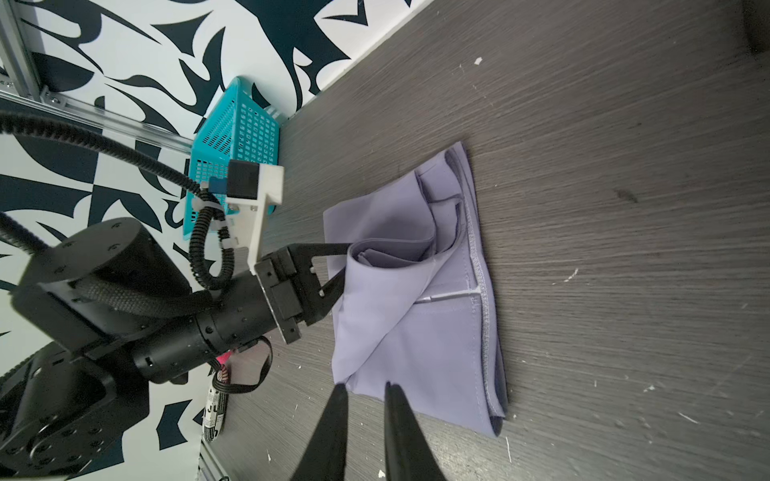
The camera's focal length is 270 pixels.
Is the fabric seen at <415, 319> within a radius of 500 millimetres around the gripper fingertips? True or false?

true

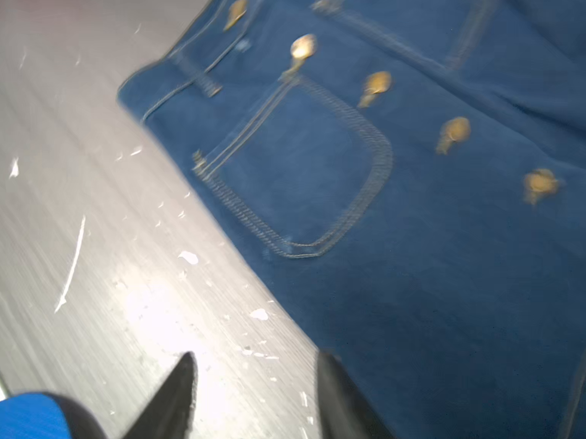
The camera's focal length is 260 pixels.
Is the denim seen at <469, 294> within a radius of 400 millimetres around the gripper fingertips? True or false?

true

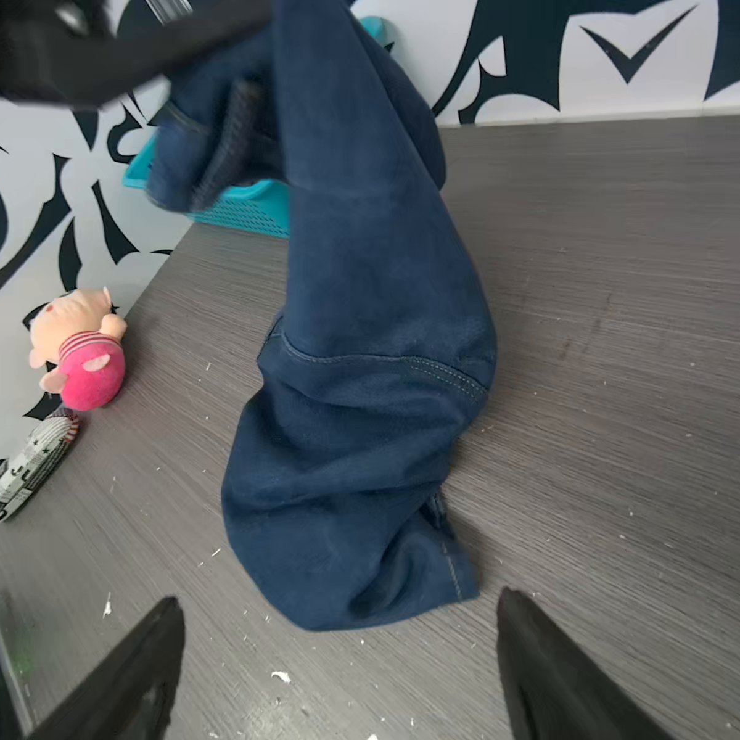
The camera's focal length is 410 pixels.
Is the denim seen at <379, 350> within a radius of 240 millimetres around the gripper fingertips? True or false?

true

